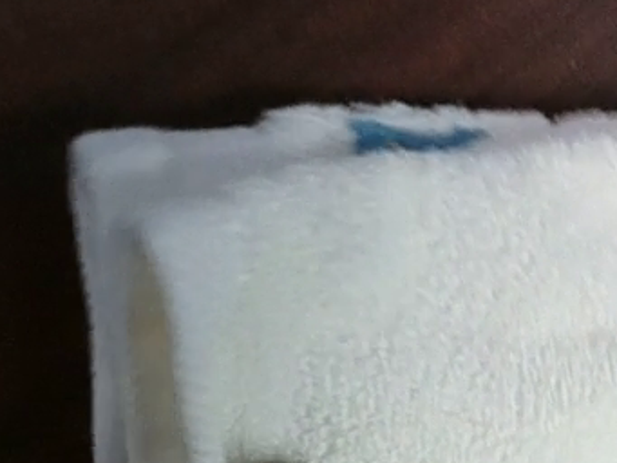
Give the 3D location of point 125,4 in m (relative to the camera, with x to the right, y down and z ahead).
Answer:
(-0.031, -0.038, 0.095)

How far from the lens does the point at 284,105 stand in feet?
0.35

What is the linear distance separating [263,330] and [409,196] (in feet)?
0.12

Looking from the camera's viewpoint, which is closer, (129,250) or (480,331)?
(129,250)

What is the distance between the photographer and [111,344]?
9.1cm

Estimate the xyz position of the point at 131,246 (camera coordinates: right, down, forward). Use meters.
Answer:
(-0.027, 0.003, 0.090)

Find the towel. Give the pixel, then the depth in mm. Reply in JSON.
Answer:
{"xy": [494, 315], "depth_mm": 123}

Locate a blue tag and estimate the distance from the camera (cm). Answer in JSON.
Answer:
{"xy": [415, 134], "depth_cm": 11.5}

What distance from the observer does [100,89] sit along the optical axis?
3.66 inches

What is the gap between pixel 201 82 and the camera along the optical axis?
0.329ft

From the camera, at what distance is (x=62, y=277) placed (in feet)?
0.30

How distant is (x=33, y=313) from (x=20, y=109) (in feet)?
0.11

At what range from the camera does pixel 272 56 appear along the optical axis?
0.347ft

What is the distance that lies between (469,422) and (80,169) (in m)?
0.09

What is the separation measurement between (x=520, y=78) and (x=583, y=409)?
0.08 metres

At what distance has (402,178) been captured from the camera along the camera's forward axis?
11.1 centimetres

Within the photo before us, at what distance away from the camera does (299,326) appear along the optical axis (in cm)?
10.3
